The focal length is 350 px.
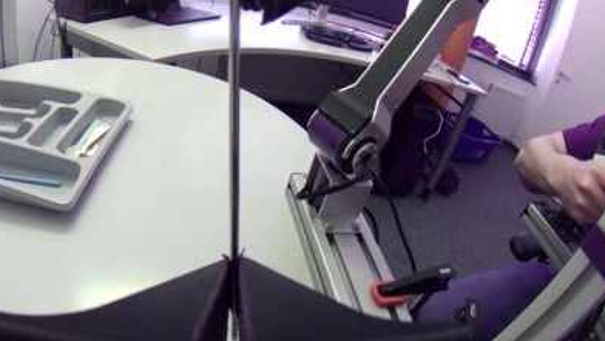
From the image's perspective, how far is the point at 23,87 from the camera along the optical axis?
0.49 metres

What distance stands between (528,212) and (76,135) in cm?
79.0

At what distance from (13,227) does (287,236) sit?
353 millimetres

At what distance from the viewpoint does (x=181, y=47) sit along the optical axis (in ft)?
3.25

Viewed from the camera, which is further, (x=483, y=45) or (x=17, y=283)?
(x=483, y=45)

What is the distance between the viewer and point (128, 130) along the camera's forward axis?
54.3cm

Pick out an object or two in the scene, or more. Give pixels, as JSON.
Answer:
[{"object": "grey drawer organizer", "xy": [13, 139]}, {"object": "fork", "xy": [232, 107]}]

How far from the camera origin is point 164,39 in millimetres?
1030

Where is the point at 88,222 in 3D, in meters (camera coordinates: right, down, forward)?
(-0.255, 0.064, 0.362)

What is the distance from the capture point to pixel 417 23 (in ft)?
1.25

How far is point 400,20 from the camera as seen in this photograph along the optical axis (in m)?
1.82

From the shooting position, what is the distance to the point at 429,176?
78.21 inches

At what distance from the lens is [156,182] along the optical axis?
18.03 inches

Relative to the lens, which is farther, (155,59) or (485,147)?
(485,147)

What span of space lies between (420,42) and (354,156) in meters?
0.16

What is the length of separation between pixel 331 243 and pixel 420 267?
1279 mm

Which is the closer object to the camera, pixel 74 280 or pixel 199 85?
pixel 74 280

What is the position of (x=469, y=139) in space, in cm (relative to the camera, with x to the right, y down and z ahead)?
(127.6, -22.9, 243.0)
